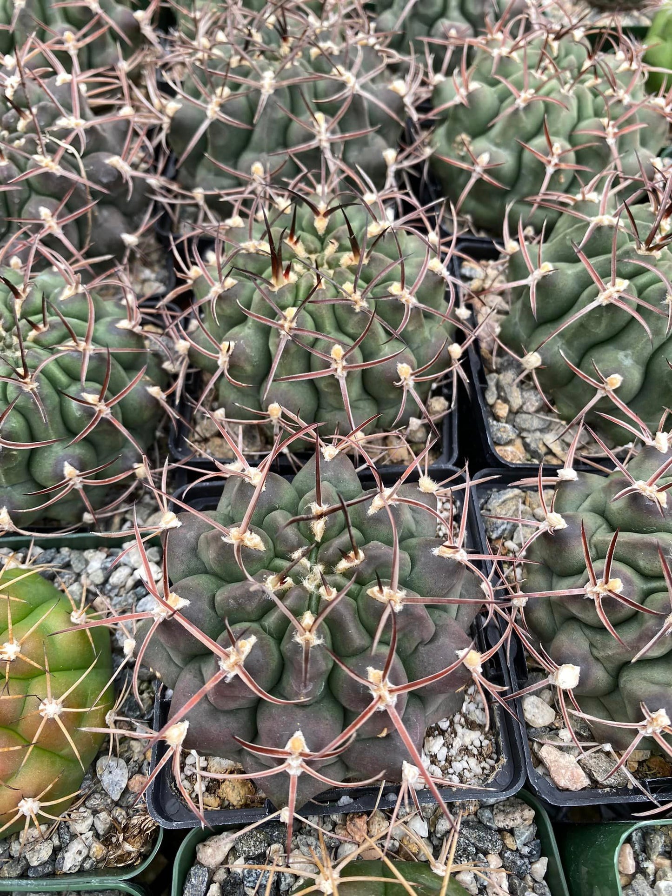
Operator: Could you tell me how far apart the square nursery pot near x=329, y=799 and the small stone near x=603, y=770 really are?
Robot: 6.5 cm.
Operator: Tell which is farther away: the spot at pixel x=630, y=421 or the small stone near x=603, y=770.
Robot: The spot at pixel x=630, y=421.
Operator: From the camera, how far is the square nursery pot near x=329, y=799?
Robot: 18.7 cm.
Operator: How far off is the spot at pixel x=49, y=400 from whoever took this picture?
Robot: 20.3 cm.
